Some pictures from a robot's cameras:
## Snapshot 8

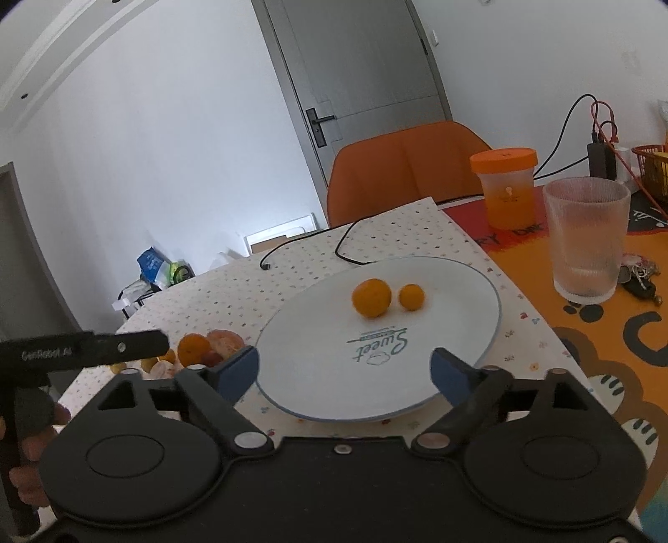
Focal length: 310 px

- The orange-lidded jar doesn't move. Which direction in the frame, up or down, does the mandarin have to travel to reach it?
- up
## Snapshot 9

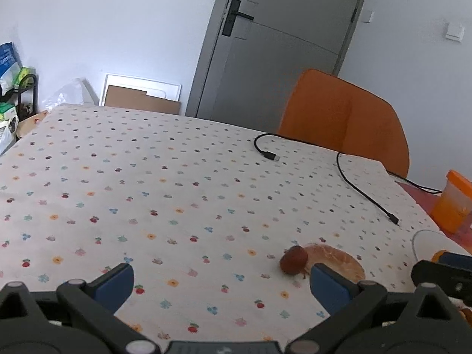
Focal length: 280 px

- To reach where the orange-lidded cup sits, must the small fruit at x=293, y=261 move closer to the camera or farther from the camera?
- farther
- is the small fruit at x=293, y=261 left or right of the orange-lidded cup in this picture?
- left
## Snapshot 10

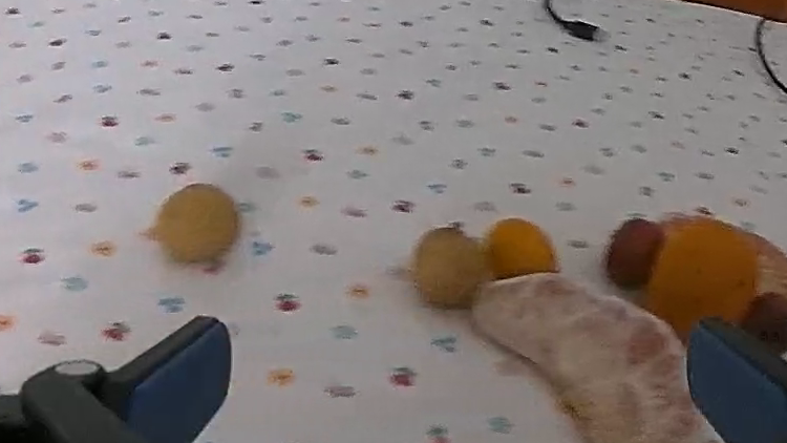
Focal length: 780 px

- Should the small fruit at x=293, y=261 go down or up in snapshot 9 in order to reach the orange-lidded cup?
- up
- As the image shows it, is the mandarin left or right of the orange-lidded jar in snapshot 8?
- left
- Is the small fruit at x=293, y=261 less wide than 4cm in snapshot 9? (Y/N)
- Y
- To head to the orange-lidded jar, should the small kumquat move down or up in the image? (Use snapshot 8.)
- up
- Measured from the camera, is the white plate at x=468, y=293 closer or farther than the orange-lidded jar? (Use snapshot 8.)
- closer
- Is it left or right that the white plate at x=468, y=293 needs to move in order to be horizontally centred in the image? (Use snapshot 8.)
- left
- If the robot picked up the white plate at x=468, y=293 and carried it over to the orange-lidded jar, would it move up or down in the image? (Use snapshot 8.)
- up
